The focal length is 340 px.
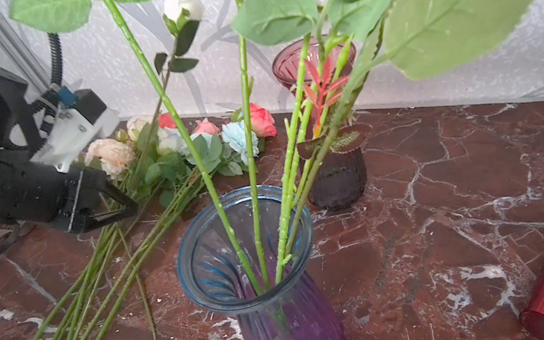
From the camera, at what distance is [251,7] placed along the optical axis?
0.566 ft

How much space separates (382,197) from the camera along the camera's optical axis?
515 millimetres

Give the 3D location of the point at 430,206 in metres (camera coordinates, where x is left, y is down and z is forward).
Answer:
(-0.235, 0.052, 0.479)

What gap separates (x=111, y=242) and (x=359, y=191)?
42.5cm

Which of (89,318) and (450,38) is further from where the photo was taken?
(89,318)

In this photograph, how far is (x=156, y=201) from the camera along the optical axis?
0.65 m

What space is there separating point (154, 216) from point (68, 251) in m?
0.15

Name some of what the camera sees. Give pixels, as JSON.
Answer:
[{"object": "purple glass vase", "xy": [277, 279]}]

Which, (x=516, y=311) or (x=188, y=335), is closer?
(x=516, y=311)

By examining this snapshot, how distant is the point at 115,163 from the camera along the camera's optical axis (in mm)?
697

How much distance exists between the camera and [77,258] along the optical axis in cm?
60.1

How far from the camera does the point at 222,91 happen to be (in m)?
0.80

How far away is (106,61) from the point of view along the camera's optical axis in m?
0.84

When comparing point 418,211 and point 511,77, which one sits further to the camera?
point 511,77

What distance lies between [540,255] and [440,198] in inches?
5.54

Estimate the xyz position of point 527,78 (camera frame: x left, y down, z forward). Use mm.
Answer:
(-460, -153, 588)

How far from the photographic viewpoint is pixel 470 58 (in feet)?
0.41

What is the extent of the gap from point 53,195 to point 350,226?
0.36 m
